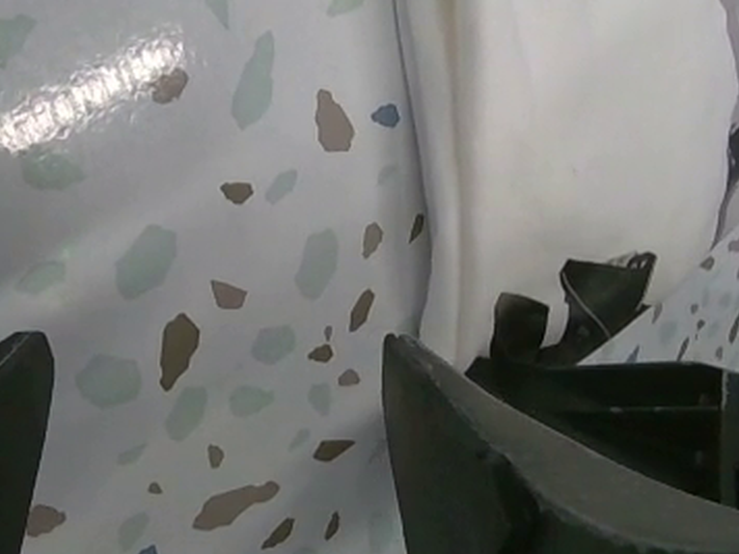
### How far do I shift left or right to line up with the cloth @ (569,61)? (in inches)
Best guess: 4.0 in to the right.

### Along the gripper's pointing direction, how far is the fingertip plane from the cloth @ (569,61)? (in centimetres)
Roughly 11.1 cm ahead of the tips.

